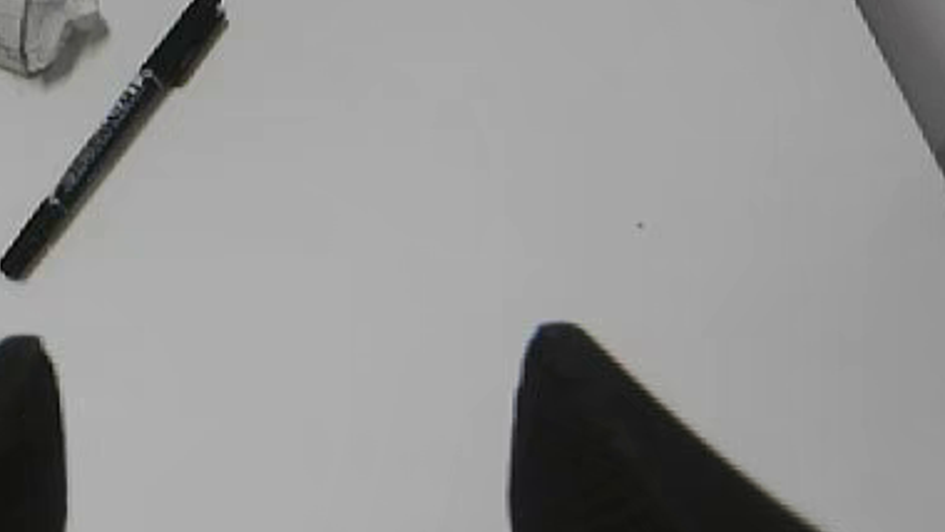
The forward distance from the fingertips along the gripper's pointing direction to the black pen at (x=180, y=50) is 0.32 metres.
The off-center distance of the white waste-paper wrapper at (x=1, y=18) from the gripper centerline is 0.10 metres to the left.
Looking down the gripper's axis, the fingertips are behind the white waste-paper wrapper at (x=1, y=18) by 0.31 metres.
With the gripper as reference, the black pen at (x=180, y=50) sits to the left.
